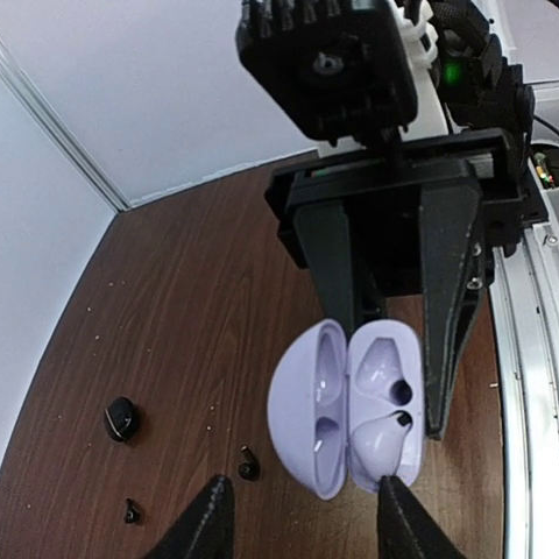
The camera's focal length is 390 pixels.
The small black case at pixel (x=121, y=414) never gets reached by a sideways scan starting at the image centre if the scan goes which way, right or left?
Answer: right
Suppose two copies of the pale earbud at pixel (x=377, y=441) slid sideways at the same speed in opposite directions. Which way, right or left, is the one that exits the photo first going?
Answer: right
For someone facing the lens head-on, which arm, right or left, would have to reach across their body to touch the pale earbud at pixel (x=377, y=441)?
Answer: right
